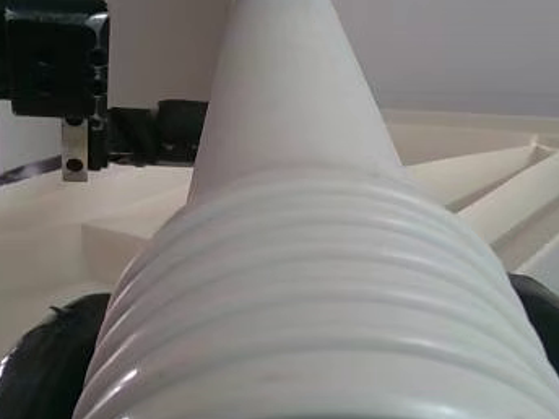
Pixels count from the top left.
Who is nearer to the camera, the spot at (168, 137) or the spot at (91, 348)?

the spot at (91, 348)

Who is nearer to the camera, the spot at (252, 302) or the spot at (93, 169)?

the spot at (252, 302)

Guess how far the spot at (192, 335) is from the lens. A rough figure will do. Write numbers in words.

six centimetres

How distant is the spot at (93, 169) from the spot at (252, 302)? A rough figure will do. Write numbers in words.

fifteen centimetres

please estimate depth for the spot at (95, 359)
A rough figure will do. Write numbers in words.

six centimetres

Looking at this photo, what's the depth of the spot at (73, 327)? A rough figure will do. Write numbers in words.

seven centimetres

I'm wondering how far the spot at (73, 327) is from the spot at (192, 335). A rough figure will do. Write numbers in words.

two centimetres

